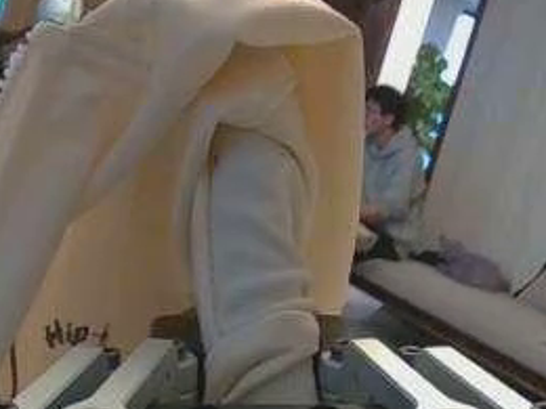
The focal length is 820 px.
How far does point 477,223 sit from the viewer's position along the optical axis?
4575 mm

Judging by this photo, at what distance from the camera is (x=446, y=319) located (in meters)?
3.666

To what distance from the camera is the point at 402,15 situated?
540.7 cm

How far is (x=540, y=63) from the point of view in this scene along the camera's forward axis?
14.554 feet

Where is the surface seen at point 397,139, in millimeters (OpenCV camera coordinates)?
(616, -329, 4158)

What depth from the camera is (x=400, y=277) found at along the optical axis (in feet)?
12.957

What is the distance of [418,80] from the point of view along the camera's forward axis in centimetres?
514.9

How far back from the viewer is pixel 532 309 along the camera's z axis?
3966 millimetres

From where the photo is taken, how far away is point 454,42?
4.988m

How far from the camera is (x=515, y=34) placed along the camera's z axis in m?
4.598
